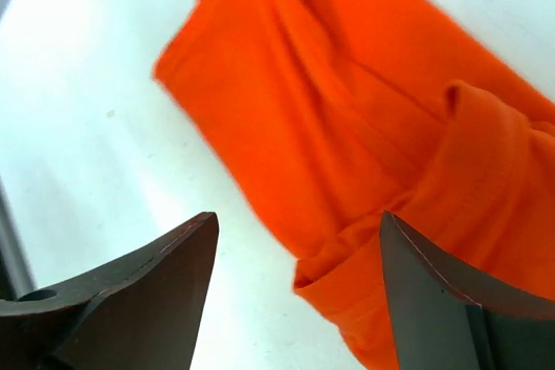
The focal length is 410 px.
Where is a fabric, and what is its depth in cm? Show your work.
Pixel: (349, 105)
Opposite edges: (308, 300), (484, 48)
Apparent size = sqrt((484 - 308)^2 + (300 - 48)^2) = 307 px
Real size ≈ 16.4 cm
Distance = focal length * real size / apparent size = 410 * 16.4 / 307 = 21.9 cm
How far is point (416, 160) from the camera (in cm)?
22.4
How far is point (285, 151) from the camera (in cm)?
26.4
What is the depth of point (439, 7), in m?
0.235
